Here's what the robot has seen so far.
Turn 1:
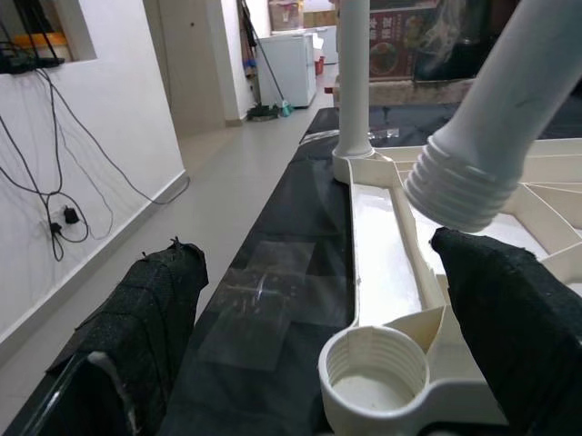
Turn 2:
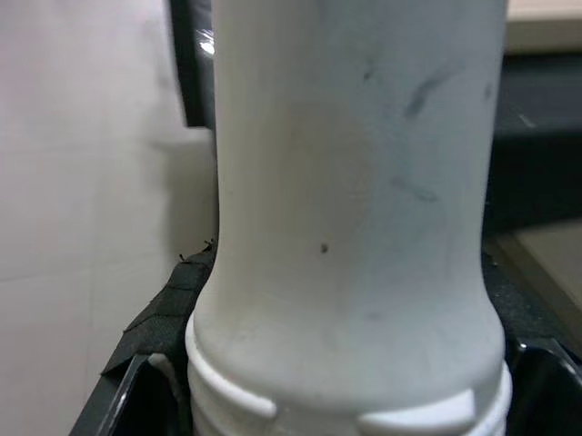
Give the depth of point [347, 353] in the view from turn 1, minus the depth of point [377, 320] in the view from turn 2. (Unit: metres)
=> 0.15 m
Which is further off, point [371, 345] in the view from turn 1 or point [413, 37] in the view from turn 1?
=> Point [413, 37] in the view from turn 1
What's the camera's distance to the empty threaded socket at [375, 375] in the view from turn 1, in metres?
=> 0.20 m
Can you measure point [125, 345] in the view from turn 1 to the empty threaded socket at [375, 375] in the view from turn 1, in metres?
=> 0.17 m
